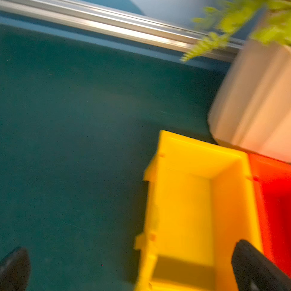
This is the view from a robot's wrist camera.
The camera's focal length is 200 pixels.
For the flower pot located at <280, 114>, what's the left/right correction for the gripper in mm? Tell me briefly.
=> Approximately 183 millimeters to the right.
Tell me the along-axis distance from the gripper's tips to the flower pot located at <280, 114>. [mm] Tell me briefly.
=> Looks like 159 millimeters.
